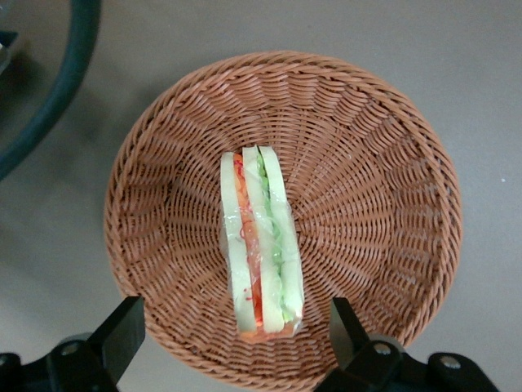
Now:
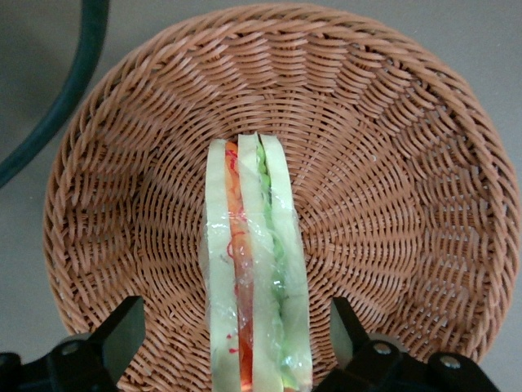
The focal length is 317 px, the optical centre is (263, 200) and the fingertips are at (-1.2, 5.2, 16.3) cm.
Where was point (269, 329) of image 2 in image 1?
[272, 283]
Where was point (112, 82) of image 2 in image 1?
[147, 119]
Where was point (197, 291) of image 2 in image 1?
[220, 270]
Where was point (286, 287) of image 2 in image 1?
[283, 255]
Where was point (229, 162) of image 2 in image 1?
[237, 169]
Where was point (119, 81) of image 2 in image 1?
[152, 117]
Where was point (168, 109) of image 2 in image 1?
[188, 132]
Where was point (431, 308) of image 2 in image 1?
[404, 270]
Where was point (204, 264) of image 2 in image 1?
[224, 246]
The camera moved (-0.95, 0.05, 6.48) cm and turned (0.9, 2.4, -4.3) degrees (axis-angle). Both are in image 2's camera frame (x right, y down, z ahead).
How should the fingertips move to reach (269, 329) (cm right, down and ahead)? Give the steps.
Same point in image 1: (272, 283)
Lens distortion: small
Corrected for the turn = (272, 283) rotated by (-0.9, -2.4, 4.3) degrees = (252, 288)
Disparity in y = 288 − 329 = -41 px
Pixels from centre = 288 − 200 = 88 px
Depth = (focal length × move down − pixels from centre × move ahead) / disparity = (317 × 0.05 − 88 × 6.48) / (-41) = (15.85 − 570.24) / (-41) = -554.39 / (-41) = 13.5 cm
Right of the camera = (x − centre x) × depth / focal length = (269 − 263) × 13.5 / 317 = 0.3 cm
Down from the camera = (y − centre y) × depth / focal length = (329 − 200) × 13.5 / 317 = 5.5 cm
Offset = (right, down, depth) − fingertips = (0.3, 5.5, 13.5) − (-1.2, 5.2, 16.3) = (1.5, 0.3, -2.8) cm
Between the fingers? maybe
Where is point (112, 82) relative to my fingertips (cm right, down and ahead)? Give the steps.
Same point in image 1: (147, 119)
Lens distortion: small
Corrected for the turn = (147, 119) rotated by (-0.9, -2.4, 4.3) degrees = (139, 114)
Disparity in y = 114 − 82 = 32 px
Pixels from centre = 114 − 200 = -86 px
Depth = (focal length × move down − pixels from centre × move ahead) / disparity = (317 × 0.05 − (-86) × 6.48) / 32 = (15.85 − (-557.28)) / 32 = 573.13 / 32 = 17.9 cm
Right of the camera = (x − centre x) × depth / focal length = (112 − 263) × 17.9 / 317 = -8.5 cm
Down from the camera = (y − centre y) × depth / focal length = (82 − 200) × 17.9 / 317 = -6.7 cm
Offset = (right, down, depth) − fingertips = (-8.5, -6.7, 17.9) − (-1.2, 5.2, 16.3) = (-7.3, -11.9, 1.6) cm
Between the fingers? no
